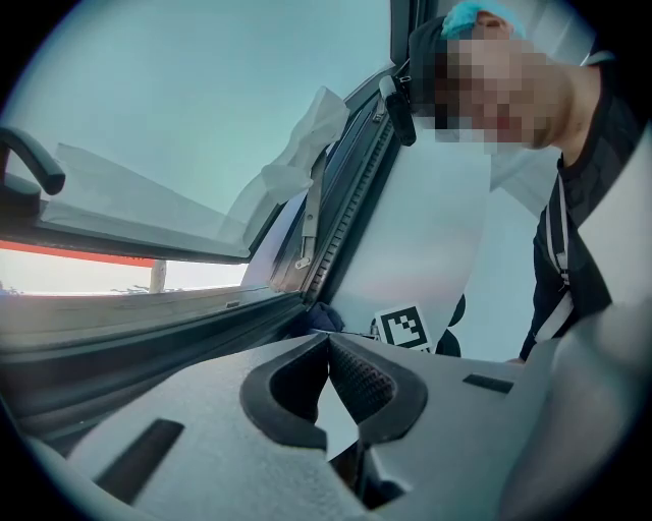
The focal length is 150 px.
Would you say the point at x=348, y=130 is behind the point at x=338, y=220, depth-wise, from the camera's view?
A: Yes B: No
A
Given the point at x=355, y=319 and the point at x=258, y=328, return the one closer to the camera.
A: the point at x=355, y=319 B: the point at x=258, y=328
B
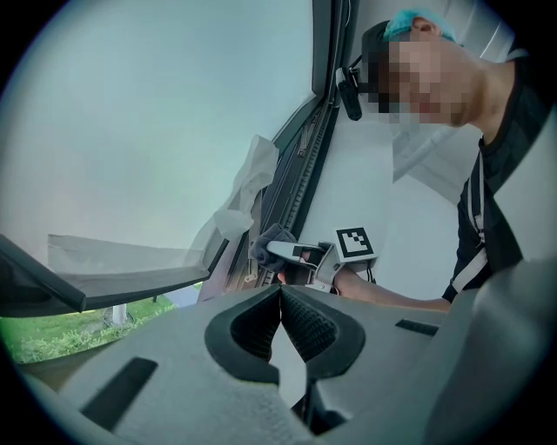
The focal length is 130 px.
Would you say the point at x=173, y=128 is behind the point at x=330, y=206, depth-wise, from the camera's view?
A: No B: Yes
A
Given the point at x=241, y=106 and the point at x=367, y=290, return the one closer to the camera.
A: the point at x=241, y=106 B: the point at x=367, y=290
B
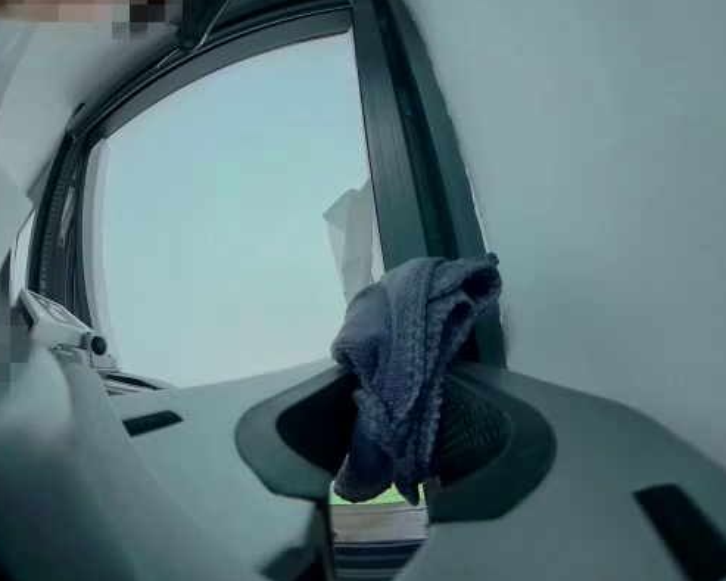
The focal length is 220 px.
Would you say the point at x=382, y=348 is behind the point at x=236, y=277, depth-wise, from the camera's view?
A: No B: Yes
A
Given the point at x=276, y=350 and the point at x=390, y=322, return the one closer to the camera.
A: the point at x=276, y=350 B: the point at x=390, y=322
B
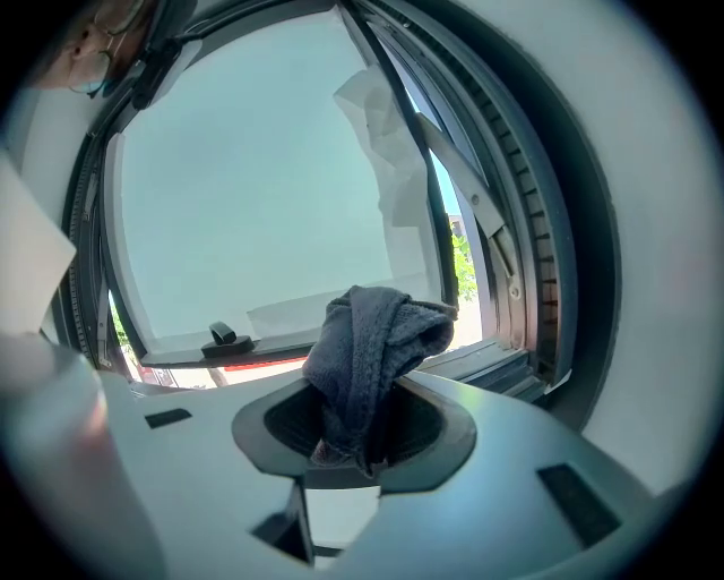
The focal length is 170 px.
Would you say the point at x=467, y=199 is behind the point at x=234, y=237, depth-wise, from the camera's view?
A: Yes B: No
B
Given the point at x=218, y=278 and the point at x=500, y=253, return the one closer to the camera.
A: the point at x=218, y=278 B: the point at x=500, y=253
B
